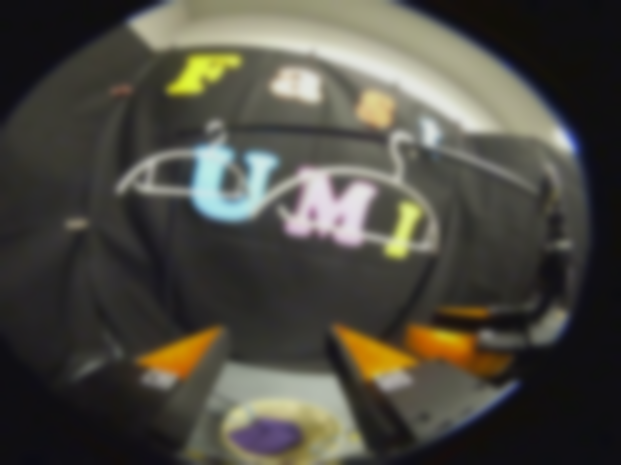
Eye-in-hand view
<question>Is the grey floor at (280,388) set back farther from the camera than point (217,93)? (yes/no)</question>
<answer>Yes.</answer>
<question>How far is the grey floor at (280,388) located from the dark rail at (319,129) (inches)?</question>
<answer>52.4 inches.</answer>
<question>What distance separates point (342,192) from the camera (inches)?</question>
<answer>32.7 inches.</answer>
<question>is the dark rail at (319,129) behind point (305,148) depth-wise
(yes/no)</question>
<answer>No.</answer>
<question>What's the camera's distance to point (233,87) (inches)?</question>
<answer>25.0 inches.</answer>
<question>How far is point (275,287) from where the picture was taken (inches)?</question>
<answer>32.6 inches.</answer>
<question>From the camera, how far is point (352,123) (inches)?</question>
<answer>31.4 inches.</answer>
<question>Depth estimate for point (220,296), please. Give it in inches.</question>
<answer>31.1 inches.</answer>
